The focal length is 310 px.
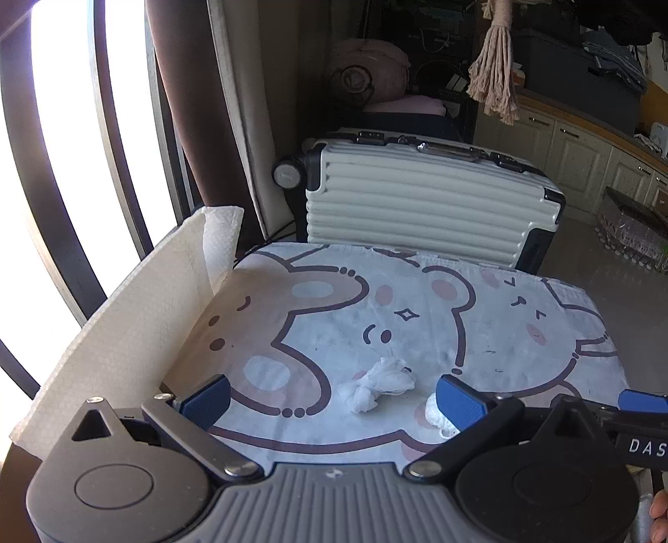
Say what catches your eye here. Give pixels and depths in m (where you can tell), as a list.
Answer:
- string ball [439, 413]
- white ribbed suitcase [422, 205]: 0.503 m
- bear-print cloth [501, 317]: 0.454 m
- crumpled white wad [375, 384]: 0.331 m

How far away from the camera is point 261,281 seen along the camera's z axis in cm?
51.9

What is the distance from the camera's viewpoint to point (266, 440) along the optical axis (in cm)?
31.9

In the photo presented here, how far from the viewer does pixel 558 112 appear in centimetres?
86.1

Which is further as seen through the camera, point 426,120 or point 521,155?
point 521,155

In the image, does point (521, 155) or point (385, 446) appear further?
point (521, 155)

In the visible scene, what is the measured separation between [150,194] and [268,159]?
0.732ft

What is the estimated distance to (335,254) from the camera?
55.9 centimetres

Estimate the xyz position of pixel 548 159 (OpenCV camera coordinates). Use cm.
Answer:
(96.1, -64.7, 102.6)

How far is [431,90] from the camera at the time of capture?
2.886ft

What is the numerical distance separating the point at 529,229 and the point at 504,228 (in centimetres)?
5.1

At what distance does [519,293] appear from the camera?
0.49 m

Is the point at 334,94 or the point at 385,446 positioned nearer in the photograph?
the point at 385,446

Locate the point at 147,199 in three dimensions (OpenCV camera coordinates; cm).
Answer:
(-32.5, -18.4, 45.4)

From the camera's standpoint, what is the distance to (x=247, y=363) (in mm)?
397

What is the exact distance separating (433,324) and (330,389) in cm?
18.4

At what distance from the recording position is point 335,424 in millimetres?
334

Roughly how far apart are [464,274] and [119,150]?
604 mm
